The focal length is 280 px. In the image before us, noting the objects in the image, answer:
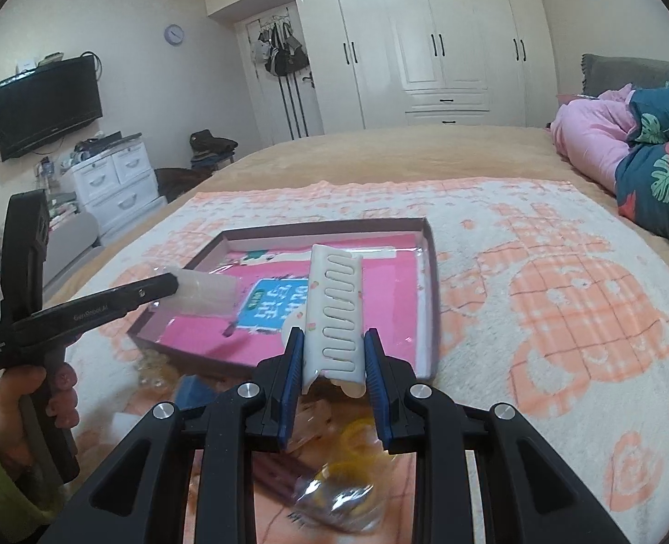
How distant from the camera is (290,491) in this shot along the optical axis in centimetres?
12.9

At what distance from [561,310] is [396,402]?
0.241 meters

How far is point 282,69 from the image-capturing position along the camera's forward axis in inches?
100.42

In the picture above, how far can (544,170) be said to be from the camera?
56.6cm

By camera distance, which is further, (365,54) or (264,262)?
(365,54)

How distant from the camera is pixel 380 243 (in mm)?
356

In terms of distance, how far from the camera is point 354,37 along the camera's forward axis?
6.208 ft

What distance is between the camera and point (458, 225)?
0.368 m

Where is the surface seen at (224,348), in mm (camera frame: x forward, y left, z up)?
(259, 109, -76)

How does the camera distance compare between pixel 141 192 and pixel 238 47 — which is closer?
pixel 141 192

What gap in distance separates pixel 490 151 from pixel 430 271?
76.3 centimetres

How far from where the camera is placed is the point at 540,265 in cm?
26.4

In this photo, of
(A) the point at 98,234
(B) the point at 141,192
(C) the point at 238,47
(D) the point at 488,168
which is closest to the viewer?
(D) the point at 488,168

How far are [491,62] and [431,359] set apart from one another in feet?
9.166

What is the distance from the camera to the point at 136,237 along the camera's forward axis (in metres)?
0.625

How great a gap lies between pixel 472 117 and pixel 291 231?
2.531 m

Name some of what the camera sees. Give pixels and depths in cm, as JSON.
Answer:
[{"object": "wardrobe", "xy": [429, 43], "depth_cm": 177.5}, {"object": "orange-and-white blanket", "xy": [567, 315], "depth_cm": 19.9}]

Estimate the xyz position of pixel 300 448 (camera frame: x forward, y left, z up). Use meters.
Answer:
(0.161, 0.023, -0.118)
